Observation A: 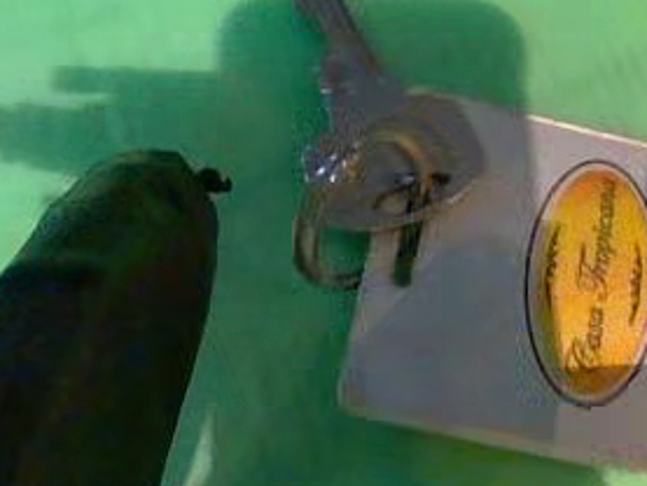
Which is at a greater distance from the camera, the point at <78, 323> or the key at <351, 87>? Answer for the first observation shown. That's the key at <351, 87>.
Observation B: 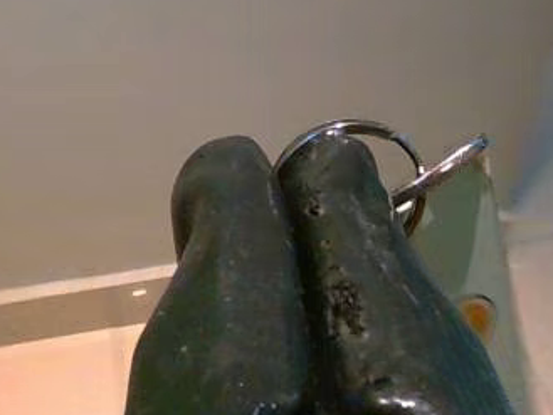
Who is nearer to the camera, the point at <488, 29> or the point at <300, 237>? The point at <300, 237>.
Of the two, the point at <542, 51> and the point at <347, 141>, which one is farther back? The point at <542, 51> is farther.
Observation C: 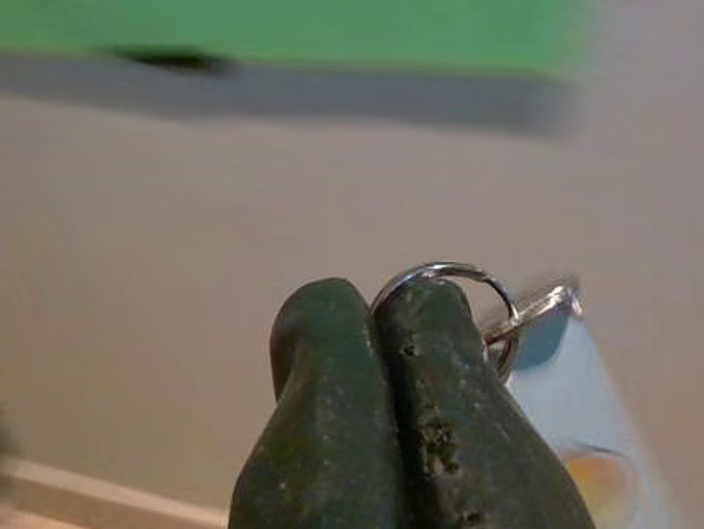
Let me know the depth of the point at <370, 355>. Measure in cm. Somewhere near 7.7 centimeters.
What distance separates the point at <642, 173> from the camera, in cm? 43.6 centimeters from the camera.
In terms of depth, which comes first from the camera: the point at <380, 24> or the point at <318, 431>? I'd say the point at <318, 431>.
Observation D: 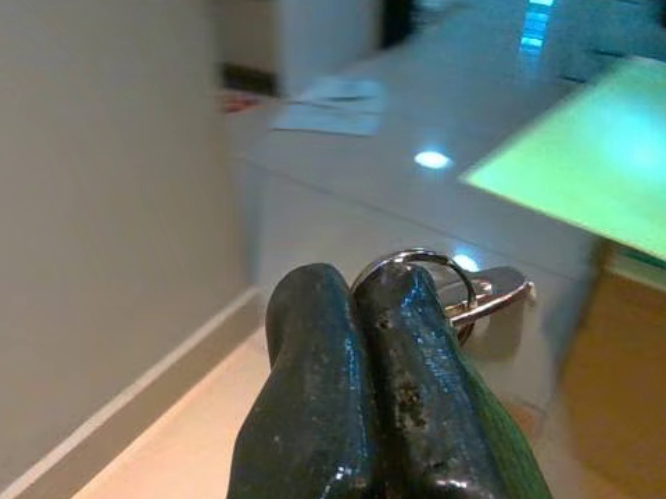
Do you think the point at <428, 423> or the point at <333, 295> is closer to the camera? It's the point at <428, 423>.
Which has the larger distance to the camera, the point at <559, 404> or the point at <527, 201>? The point at <559, 404> is more distant.
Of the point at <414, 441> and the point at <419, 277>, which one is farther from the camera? Looks like the point at <419, 277>.
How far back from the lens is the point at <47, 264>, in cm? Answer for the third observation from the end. It's 88.4 centimeters away.
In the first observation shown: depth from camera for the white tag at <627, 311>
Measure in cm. Estimated at 12.3 centimeters.
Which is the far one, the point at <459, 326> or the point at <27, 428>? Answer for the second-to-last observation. the point at <27, 428>
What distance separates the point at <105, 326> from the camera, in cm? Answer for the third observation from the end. The camera is 95.9 centimeters from the point at <105, 326>.
